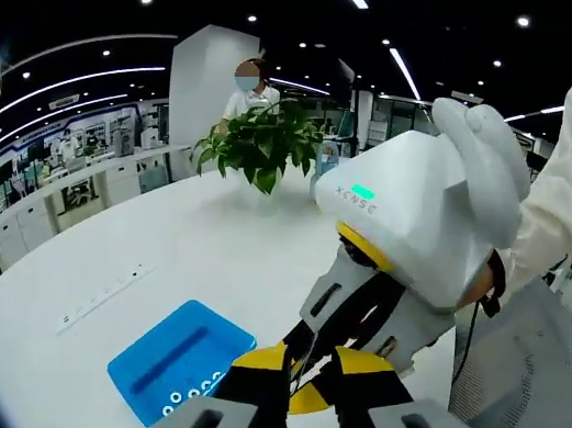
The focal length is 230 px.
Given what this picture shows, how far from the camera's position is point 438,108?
0.07m

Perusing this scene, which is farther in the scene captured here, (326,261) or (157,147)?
(157,147)

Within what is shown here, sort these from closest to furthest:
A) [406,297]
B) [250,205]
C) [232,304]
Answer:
[406,297], [232,304], [250,205]

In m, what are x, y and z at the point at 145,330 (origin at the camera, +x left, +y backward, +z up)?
(0.229, -0.285, -0.176)

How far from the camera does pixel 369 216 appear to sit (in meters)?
0.07

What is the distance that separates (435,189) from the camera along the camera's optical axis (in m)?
0.06

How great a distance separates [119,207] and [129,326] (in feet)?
2.09

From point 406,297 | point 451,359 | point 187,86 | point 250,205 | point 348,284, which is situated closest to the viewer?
point 406,297

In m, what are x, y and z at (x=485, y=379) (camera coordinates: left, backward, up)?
(-0.262, -0.161, -0.220)

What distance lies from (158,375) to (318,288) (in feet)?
0.85

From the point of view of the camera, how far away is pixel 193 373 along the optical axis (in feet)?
0.75

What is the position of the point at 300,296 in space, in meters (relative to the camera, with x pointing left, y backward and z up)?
(-0.022, -0.372, -0.139)

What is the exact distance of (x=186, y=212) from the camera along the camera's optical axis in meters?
0.68

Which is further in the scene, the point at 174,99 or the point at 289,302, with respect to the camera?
the point at 174,99

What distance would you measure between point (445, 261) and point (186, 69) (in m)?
3.10

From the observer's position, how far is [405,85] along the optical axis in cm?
376.7

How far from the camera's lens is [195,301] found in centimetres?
28.7

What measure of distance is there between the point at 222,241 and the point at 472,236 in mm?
522

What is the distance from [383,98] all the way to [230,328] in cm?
495.4

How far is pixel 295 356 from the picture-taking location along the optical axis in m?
0.13

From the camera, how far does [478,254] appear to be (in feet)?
0.20

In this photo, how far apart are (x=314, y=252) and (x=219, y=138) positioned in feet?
1.39
